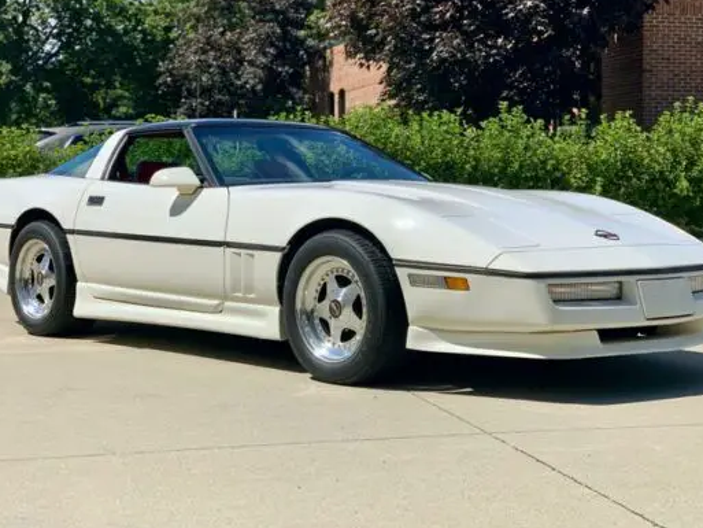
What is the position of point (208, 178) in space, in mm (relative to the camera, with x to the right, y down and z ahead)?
(-823, -490, 6692)

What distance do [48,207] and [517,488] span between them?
4458mm

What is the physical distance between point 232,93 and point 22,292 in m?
27.1

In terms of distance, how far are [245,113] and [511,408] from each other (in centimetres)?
2923

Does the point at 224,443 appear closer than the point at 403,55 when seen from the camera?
Yes

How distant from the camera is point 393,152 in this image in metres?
14.9

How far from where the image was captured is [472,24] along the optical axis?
62.7 ft

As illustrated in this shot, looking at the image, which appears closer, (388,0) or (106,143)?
(106,143)

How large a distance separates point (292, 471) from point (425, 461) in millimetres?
528

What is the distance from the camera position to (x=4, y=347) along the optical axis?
23.8ft

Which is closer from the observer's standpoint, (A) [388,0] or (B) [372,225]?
(B) [372,225]

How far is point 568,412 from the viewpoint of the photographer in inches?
214

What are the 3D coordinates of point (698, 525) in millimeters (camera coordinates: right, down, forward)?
(1105, 834, 3719)

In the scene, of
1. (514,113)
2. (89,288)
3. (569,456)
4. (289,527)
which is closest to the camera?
(289,527)

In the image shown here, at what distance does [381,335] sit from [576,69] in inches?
589

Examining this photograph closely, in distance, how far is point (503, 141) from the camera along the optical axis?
15.3 meters

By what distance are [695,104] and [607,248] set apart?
15332mm

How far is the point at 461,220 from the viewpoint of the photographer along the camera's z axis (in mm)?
5723

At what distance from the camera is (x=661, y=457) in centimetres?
458

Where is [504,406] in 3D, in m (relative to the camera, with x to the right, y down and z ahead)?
(0.73, 0.68, 5.54)

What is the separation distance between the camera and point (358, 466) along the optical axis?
174 inches

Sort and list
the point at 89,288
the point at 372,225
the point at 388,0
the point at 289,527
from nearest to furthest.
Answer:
the point at 289,527 → the point at 372,225 → the point at 89,288 → the point at 388,0

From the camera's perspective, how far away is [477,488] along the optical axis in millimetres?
4120
